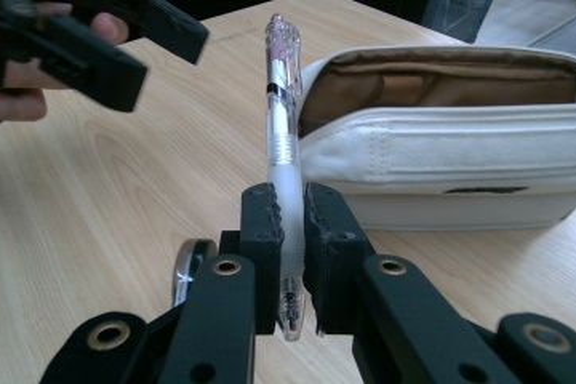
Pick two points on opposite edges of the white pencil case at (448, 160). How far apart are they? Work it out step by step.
Physical span ≈ 12.0 cm
Edges: (448, 47), (448, 228)
Apparent span = 228 - 47 = 181 px
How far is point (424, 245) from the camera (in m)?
0.25
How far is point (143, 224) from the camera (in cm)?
25.9
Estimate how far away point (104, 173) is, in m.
0.30
